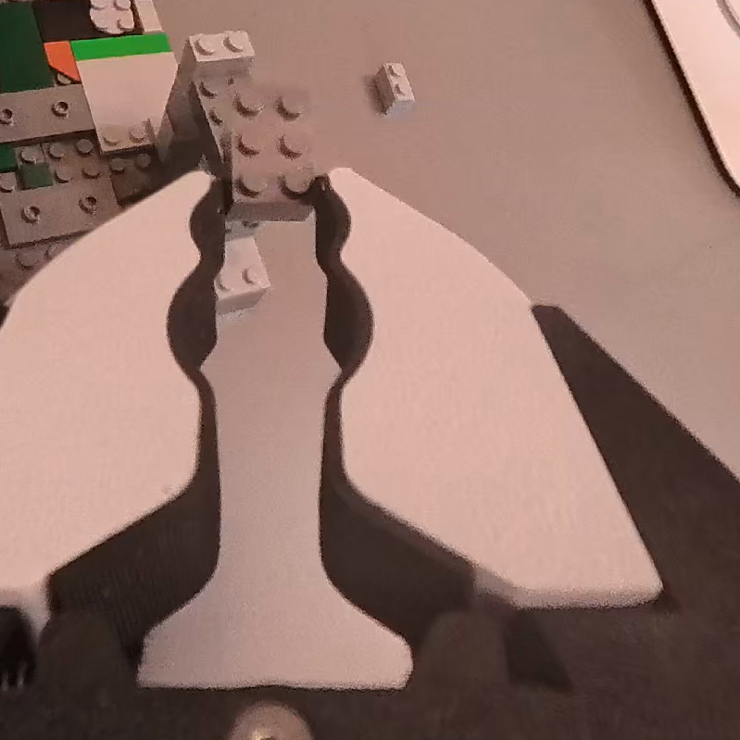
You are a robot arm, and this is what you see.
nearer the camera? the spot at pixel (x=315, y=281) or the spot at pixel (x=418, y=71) the spot at pixel (x=315, y=281)
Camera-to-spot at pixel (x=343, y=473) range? 77 mm
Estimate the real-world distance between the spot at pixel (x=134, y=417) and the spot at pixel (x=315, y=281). 157 mm
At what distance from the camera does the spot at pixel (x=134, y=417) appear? 79 mm
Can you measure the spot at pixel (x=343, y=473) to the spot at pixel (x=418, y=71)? 234 mm
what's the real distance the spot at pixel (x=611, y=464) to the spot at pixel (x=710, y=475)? 9 mm
